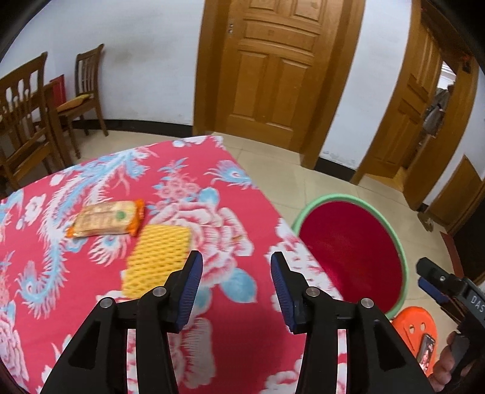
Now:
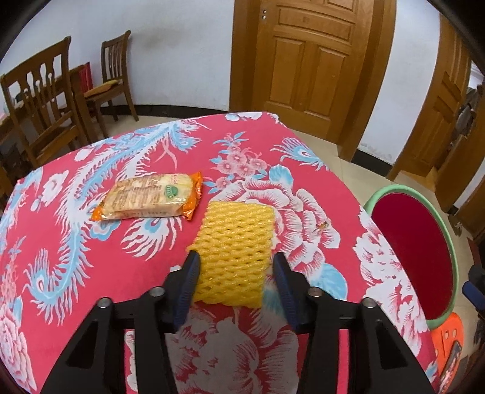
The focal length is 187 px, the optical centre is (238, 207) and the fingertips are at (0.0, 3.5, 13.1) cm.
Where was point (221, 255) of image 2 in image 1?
[150, 264]
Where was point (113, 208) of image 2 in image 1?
[82, 228]
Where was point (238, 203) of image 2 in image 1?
[165, 225]
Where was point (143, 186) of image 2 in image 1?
[101, 211]
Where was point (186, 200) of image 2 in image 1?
[130, 221]
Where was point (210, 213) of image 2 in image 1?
[144, 234]
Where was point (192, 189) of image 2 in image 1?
[135, 213]
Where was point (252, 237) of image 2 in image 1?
[172, 250]
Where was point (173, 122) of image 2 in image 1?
[129, 151]
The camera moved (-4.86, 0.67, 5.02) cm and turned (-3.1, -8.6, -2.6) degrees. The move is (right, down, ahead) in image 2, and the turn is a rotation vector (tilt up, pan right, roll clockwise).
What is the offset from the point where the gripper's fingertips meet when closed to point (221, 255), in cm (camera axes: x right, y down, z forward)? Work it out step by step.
Match in image 1: (150, 264)
Lens distortion: too large to triangulate
Estimated depth ≈ 13.0 cm
Right of the camera = (x − centre x) × depth / focal length = (221 − 238) × 13.0 / 187 = -1.2 cm
Down from the camera = (y − centre y) × depth / focal length = (255 − 207) × 13.0 / 187 = 3.3 cm
From the fingertips = (right, down, depth) − fingertips = (-1.2, 3.3, 13.0) − (0.0, 3.5, 13.1) = (-1.2, -0.2, -0.1) cm
Would the fingertips close on that exact spot? yes
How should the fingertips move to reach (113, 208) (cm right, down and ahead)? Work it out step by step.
Match in image 1: (82, 228)
Lens distortion: too large to triangulate
Estimated depth ≈ 13.9 cm
Right of the camera ≈ -11.0 cm
Down from the camera ≈ 0.1 cm
From the fingertips = (right, down, depth) − fingertips = (-11.0, 0.1, 13.9) − (0.0, 3.5, 13.1) = (-11.0, -3.4, 0.8) cm
Would the fingertips close on that exact spot? no
